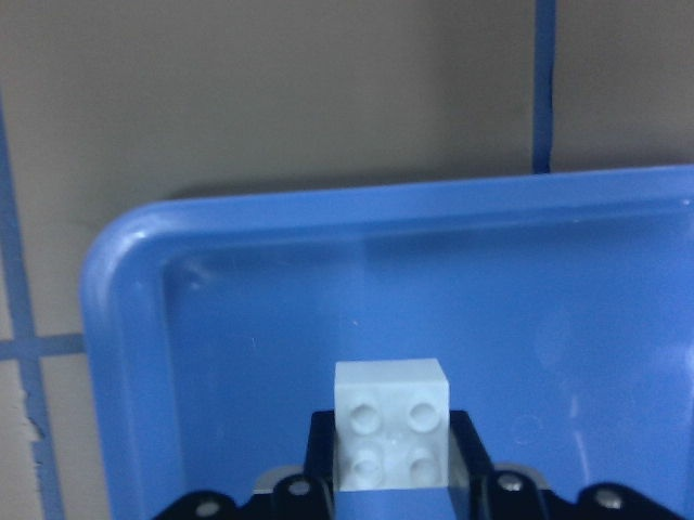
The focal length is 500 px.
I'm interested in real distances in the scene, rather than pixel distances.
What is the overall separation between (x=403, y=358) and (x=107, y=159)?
5.81 inches

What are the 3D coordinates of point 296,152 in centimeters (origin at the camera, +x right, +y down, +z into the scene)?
(-2.3, -4.4, 20.8)

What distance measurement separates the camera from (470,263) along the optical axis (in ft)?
0.709

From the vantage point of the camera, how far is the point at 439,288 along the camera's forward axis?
0.216m

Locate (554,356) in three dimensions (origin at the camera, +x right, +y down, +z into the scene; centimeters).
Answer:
(9.2, 4.4, 22.6)

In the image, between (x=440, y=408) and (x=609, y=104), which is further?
(x=609, y=104)

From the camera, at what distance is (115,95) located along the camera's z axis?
199 millimetres

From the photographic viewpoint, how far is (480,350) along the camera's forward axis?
0.728ft

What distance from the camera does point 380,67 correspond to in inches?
8.15

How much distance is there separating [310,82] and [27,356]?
0.164 metres

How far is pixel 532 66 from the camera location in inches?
8.35

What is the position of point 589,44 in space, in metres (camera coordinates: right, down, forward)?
(0.100, -0.090, 0.210)

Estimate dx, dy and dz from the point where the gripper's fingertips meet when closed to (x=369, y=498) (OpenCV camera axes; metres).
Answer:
(-0.004, 0.047, 0.061)

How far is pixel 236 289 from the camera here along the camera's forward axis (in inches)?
8.16

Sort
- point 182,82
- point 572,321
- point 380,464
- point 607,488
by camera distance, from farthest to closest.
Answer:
point 572,321
point 182,82
point 380,464
point 607,488

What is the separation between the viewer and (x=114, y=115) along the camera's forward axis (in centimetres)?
20.0

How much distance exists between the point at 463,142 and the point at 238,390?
143 millimetres

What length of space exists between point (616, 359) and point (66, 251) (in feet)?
0.801

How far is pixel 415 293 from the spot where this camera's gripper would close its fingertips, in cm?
7.2

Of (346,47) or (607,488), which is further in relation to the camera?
(346,47)

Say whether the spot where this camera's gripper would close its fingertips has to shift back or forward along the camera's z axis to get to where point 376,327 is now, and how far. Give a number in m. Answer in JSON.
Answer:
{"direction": "forward", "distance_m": 0.055}

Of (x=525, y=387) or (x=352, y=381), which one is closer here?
(x=352, y=381)

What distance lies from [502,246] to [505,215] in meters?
0.014

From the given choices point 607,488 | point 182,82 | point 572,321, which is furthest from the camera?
point 572,321

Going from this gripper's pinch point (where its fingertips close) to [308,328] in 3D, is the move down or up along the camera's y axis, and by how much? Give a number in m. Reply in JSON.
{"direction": "up", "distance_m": 0.029}

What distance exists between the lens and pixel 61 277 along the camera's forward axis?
0.205 metres

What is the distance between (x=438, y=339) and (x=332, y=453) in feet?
0.326
